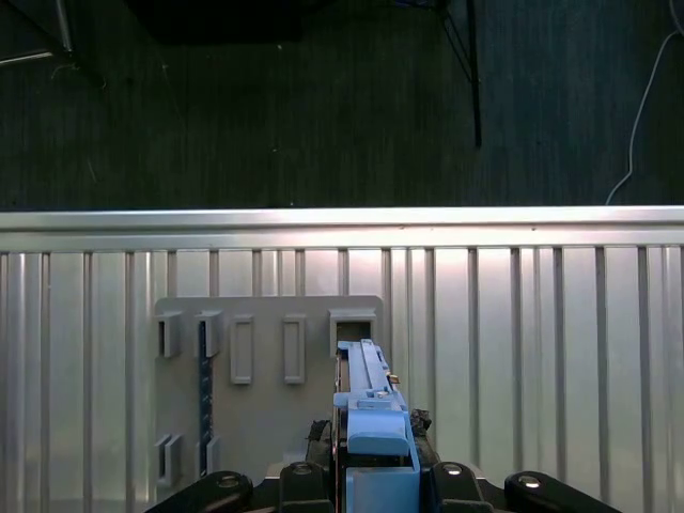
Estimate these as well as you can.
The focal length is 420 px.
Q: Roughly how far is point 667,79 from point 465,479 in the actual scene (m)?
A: 1.564 meters
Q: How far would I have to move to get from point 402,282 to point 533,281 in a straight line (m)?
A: 0.122 meters
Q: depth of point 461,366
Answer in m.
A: 0.388 meters
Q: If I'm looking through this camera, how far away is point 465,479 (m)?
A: 0.105 meters
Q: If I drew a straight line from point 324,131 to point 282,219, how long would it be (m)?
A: 0.889 meters
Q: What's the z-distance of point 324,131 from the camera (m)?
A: 1.213 meters
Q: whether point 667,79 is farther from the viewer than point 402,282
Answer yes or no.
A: yes
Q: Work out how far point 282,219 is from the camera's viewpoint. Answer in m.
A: 0.389 meters
